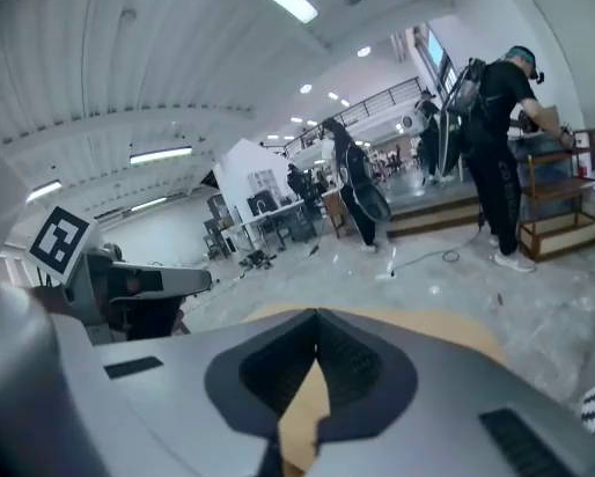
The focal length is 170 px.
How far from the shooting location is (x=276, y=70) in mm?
1998

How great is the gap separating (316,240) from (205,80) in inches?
119.13

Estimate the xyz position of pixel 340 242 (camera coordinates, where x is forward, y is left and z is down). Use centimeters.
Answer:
(256.6, -64.7, 6.5)

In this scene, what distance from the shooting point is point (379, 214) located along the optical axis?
1568mm

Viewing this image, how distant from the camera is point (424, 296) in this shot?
98.4 cm

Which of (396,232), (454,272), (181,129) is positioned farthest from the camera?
(181,129)

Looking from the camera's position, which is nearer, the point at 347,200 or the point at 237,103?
the point at 347,200

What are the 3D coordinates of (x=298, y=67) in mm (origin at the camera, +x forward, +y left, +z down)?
(2063, 57, -2682)

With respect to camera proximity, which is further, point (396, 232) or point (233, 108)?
point (233, 108)

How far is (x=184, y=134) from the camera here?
2.765m

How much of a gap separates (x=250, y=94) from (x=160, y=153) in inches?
73.25

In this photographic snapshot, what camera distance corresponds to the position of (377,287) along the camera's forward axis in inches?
51.79

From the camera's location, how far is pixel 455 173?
219.4 centimetres

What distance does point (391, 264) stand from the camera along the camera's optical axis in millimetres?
1502

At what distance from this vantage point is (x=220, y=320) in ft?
6.175

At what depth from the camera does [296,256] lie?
280.6 centimetres

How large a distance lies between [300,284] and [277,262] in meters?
1.075

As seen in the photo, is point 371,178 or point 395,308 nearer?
point 395,308

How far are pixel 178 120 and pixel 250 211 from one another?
276.2 centimetres

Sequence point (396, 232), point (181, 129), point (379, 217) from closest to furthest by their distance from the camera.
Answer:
1. point (379, 217)
2. point (396, 232)
3. point (181, 129)

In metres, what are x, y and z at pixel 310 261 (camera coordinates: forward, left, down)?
(2.418, -0.182, 0.315)

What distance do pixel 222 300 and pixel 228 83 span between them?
312.2 cm

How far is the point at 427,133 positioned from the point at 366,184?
1.611 meters
